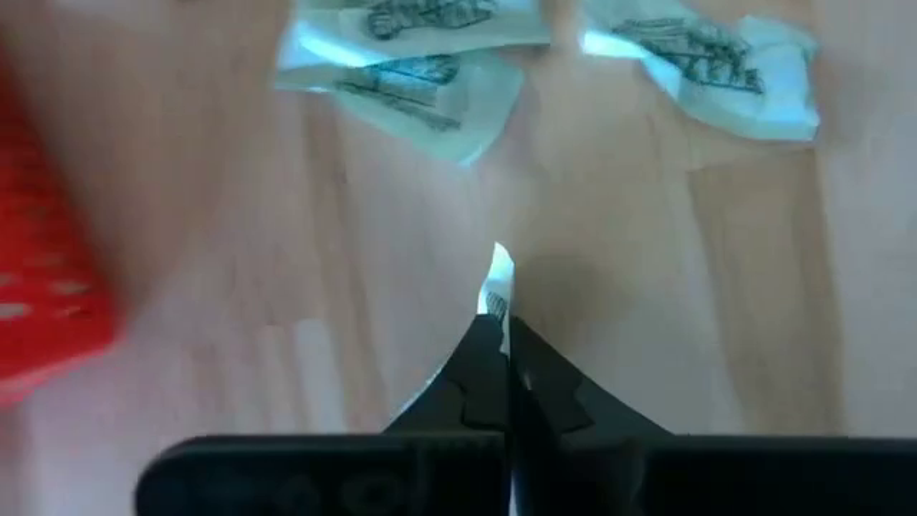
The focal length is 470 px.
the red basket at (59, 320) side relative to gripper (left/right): left
